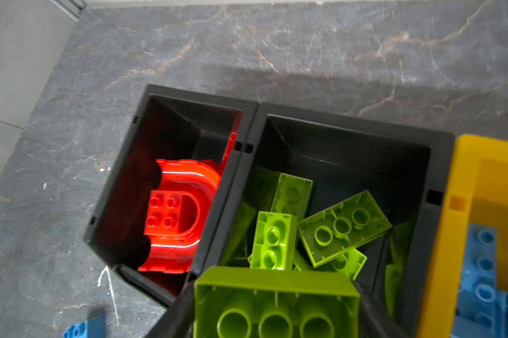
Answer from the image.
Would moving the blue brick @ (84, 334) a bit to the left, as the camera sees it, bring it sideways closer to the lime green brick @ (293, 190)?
No.
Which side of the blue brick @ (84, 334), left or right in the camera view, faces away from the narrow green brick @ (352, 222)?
Left.
